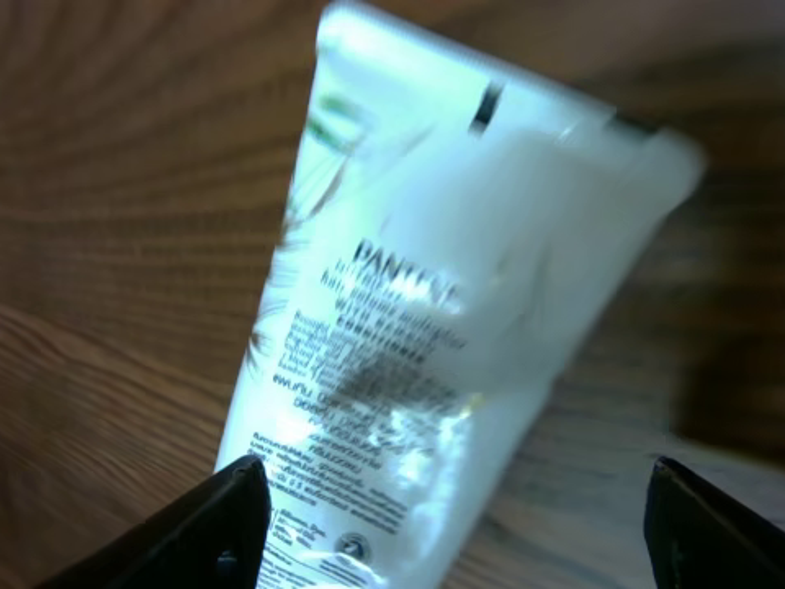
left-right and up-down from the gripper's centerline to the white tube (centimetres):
right by 0 / up by 4
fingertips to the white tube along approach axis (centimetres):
2
